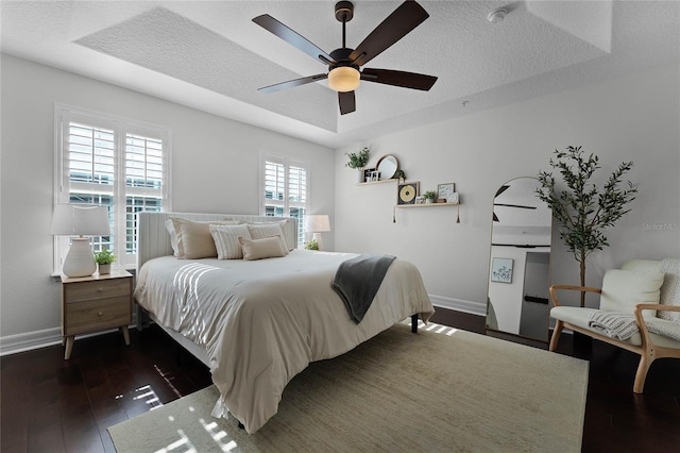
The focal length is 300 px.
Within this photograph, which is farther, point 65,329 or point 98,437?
point 65,329

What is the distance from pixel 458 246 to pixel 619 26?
2660mm

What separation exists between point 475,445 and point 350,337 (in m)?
0.94

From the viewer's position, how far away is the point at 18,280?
106 inches

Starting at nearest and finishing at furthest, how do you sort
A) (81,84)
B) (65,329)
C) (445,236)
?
1. (65,329)
2. (81,84)
3. (445,236)

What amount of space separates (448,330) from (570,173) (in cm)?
208

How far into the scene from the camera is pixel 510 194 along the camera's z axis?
11.9 feet

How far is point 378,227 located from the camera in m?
5.08

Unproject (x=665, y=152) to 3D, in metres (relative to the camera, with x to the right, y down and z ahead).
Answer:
(3.14, -0.71, 2.87)

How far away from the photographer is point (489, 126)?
3.91m

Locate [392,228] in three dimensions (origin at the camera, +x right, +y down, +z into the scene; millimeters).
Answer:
(864, 26, 4895)

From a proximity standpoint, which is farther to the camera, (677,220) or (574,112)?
(574,112)

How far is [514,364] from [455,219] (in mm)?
2132

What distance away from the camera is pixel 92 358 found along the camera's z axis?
2521 millimetres

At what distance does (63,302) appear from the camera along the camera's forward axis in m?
2.49

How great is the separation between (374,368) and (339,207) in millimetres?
3668

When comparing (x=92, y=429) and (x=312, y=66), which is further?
(x=312, y=66)

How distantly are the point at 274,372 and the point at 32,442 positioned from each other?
134 centimetres

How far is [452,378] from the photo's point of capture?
2.24m

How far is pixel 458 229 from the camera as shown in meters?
4.18

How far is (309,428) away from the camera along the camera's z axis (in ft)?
5.57

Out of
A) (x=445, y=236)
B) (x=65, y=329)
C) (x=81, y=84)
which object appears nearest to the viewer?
(x=65, y=329)

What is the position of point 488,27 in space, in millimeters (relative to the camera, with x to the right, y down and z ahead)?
(1281, -1722, 2574)
